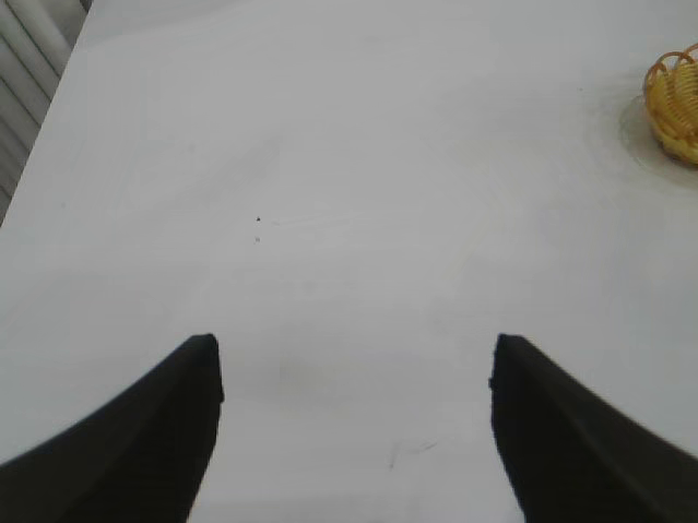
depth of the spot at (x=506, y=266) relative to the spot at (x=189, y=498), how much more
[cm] 30.3 cm.
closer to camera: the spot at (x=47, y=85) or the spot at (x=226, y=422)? The spot at (x=226, y=422).
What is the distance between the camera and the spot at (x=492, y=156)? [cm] 46.1 cm.
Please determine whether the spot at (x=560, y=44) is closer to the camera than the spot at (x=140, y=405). No.
